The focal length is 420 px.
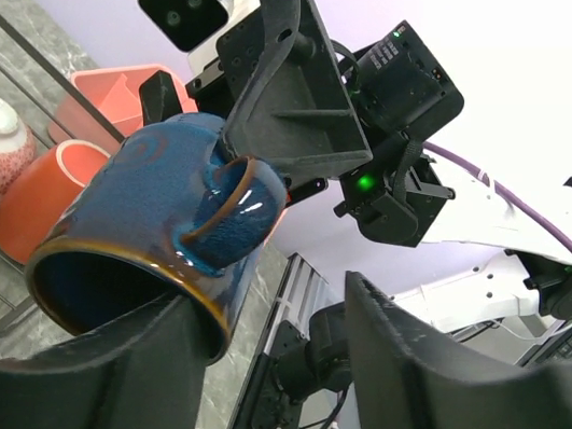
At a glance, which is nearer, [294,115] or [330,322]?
[294,115]

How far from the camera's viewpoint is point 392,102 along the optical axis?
27.4 centimetres

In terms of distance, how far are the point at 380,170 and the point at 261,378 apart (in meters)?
0.343

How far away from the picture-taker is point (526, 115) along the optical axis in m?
0.639

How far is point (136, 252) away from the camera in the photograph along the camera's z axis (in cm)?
10.7

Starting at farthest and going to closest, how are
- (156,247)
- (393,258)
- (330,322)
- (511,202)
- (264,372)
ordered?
(393,258)
(264,372)
(330,322)
(511,202)
(156,247)

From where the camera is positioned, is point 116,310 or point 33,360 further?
point 116,310

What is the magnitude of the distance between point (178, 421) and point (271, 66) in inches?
5.21

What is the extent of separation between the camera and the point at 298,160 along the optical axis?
0.164 metres

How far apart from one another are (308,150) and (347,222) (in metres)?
0.611

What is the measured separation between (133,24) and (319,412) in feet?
2.184

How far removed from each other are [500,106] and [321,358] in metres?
0.468

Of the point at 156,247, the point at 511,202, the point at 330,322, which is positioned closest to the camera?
the point at 156,247

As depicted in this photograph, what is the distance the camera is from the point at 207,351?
129mm

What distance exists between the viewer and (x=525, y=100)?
2.068ft

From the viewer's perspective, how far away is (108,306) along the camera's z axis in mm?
142

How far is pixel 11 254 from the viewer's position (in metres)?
0.374

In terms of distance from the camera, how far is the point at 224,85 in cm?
25.2

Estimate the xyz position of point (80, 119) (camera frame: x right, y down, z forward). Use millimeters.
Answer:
(-237, -110, 493)

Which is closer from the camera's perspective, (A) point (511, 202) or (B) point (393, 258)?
(A) point (511, 202)

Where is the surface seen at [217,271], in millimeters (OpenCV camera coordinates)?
(-19, 16, 119)

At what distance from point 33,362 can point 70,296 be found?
2.99 inches

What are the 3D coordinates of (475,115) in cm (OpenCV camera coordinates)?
(29.6, -15.4, 65.3)
